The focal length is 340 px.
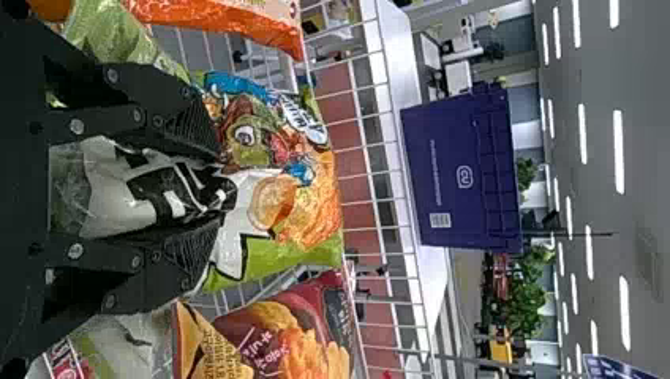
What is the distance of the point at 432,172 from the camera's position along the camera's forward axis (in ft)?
3.79

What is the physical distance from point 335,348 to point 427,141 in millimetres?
967

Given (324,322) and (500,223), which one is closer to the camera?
(324,322)

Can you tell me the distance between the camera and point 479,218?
111.3 cm

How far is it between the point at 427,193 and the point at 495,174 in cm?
22.8

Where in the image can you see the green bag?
(308, 209)

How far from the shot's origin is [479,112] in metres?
1.03

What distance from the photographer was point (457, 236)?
1.17 metres

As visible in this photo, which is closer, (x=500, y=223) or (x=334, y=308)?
(x=334, y=308)

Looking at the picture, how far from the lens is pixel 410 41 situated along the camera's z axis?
1348mm

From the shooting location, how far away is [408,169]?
1.19 m

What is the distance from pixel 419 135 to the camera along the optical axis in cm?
114.2

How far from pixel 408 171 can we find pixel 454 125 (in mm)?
219

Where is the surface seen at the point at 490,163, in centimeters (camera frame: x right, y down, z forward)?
(47.9, -7.6, 105.2)

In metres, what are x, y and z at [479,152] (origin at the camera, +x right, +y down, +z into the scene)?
(0.448, -0.111, 1.059)

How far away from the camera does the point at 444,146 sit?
3.633 feet

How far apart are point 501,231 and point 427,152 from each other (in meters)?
0.35

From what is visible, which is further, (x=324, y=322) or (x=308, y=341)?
(x=324, y=322)
